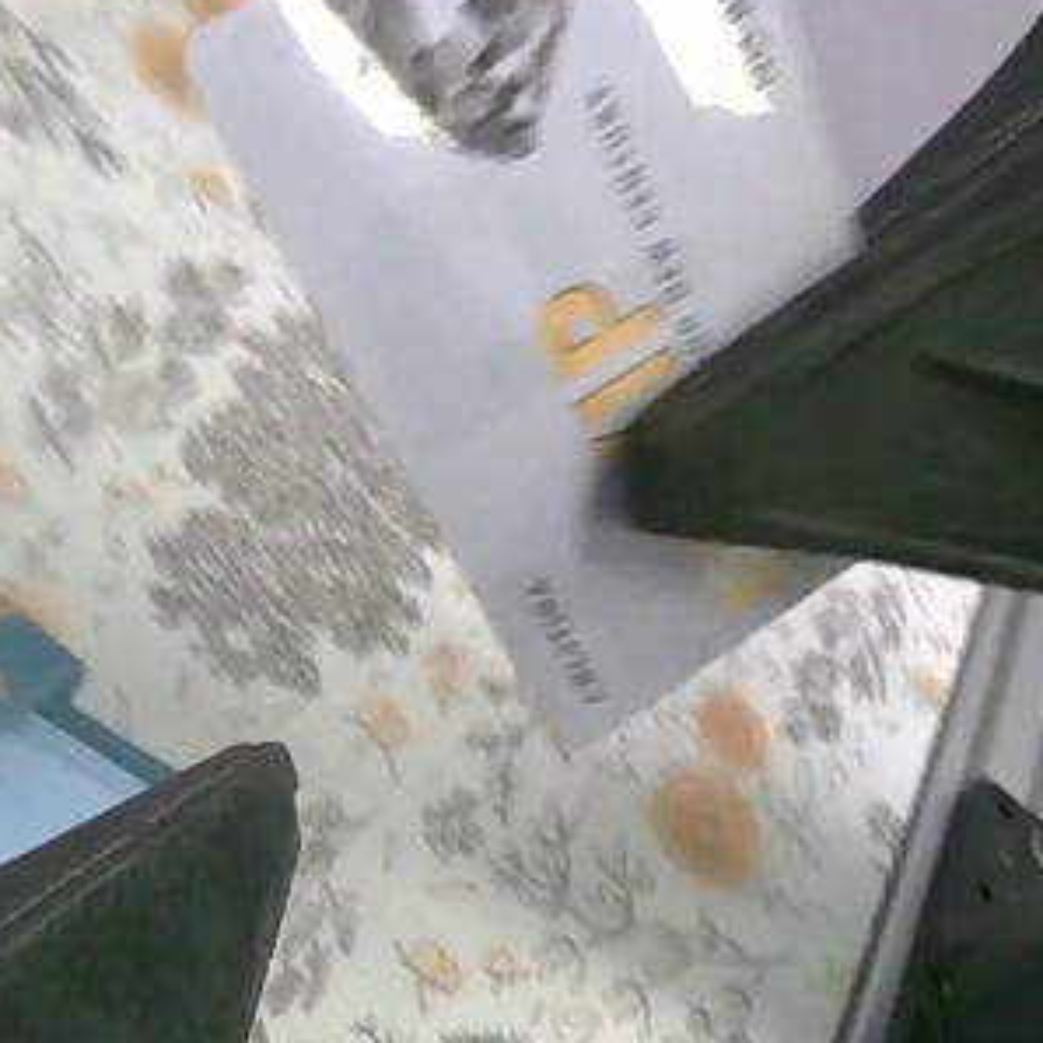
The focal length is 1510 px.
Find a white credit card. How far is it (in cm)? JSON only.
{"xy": [509, 106], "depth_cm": 13.2}
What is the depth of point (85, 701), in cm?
35.4
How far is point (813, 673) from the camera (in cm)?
52.2
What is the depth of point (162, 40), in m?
0.494
